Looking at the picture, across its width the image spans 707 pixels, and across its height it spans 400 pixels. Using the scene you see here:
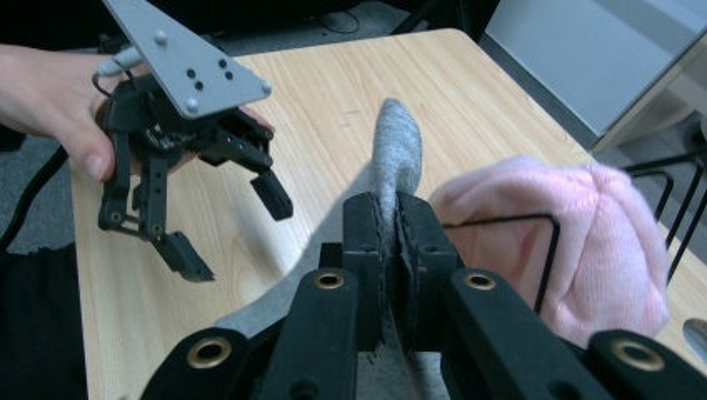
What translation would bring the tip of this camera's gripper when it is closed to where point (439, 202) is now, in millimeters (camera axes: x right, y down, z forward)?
(50, -5, 132)

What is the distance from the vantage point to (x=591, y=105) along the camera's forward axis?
135.5 cm

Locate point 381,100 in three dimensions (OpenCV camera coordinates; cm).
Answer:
(3.8, -13.5, 49.3)

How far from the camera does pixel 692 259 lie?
0.411 m

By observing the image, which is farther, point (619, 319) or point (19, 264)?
point (19, 264)

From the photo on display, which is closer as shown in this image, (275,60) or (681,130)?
(275,60)

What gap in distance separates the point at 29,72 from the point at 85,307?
0.181 meters

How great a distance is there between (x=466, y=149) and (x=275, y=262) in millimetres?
278

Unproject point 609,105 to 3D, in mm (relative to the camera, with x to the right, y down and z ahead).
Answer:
(929, -340, 1301)

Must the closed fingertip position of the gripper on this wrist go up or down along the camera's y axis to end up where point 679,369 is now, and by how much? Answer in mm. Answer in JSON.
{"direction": "down", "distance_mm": 17}

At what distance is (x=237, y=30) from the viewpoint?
56.38 inches

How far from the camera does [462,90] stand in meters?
0.532

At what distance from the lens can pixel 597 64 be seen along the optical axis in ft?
4.224

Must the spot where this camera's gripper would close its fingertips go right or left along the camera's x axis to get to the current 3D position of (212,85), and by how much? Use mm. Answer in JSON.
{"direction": "left", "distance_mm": 84}

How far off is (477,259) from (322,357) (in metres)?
0.205

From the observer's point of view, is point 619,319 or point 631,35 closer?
point 619,319

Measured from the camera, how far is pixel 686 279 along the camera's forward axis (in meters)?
0.393

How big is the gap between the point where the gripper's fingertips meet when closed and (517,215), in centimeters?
11.8

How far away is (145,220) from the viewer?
0.210 meters

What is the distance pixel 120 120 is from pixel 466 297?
21.6 centimetres

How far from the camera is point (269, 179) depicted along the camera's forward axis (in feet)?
0.925

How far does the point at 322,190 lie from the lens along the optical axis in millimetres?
391

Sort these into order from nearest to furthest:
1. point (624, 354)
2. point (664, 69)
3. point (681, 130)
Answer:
point (624, 354), point (664, 69), point (681, 130)

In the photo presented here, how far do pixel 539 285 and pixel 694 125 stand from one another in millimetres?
2016

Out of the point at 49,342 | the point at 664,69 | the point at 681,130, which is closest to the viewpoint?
the point at 49,342

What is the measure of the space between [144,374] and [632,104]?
1.548 m

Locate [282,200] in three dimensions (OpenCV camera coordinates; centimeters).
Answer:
(-5.5, 0.1, 28.6)
